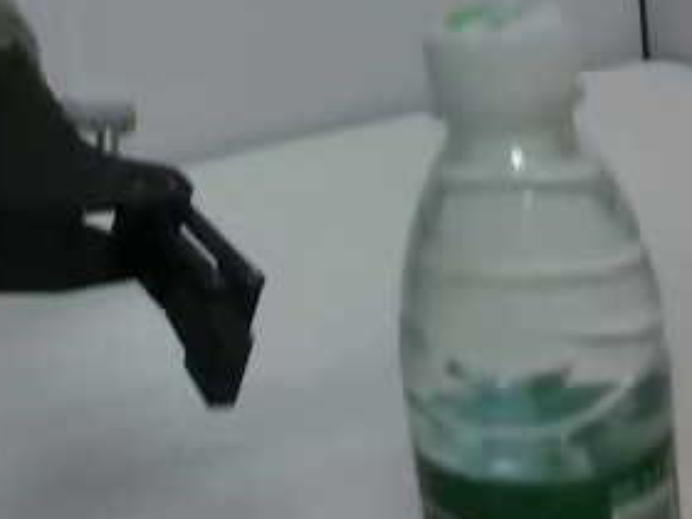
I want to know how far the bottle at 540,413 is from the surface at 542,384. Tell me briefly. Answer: Roughly 0.6 centimetres in a straight line.
